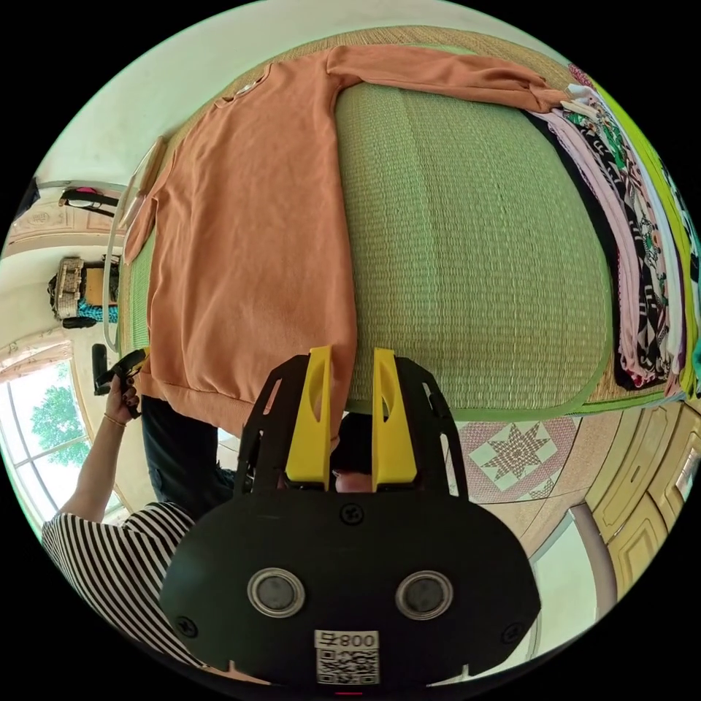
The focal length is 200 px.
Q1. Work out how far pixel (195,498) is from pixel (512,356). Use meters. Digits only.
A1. 0.632

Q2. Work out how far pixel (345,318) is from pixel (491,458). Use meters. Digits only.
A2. 1.070

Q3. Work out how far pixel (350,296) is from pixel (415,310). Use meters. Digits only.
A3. 0.071

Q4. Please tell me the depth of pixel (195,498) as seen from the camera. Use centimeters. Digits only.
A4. 31.4

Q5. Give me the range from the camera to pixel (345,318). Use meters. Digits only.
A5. 0.213

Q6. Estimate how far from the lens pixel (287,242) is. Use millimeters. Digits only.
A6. 238

